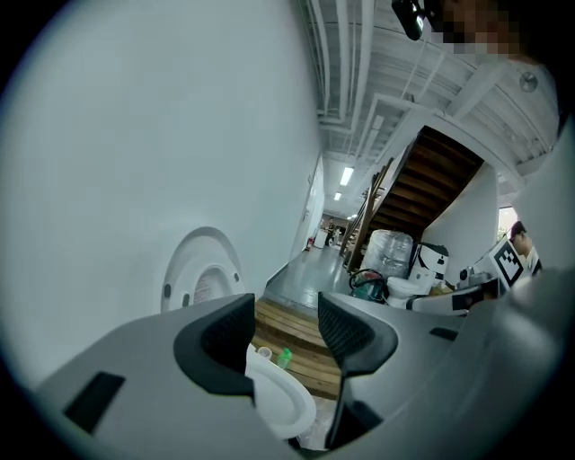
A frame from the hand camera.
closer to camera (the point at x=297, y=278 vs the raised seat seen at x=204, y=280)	The raised seat seen at x=204, y=280
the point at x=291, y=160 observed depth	1.10m
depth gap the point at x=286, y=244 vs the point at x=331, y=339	1.66m
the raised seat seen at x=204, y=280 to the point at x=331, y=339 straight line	0.50m
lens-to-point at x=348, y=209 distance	3.76m
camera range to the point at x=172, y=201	0.32m
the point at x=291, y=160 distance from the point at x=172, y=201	1.00m
